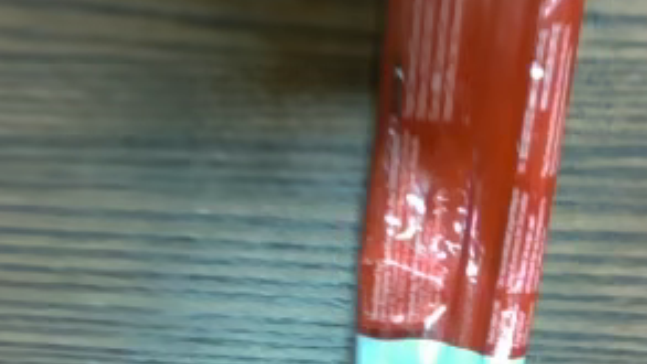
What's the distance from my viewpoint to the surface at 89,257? 13.1 cm
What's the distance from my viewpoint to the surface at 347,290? 13.2 cm
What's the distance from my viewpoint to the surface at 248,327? 13.5 cm
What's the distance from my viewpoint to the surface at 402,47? 10.9 cm
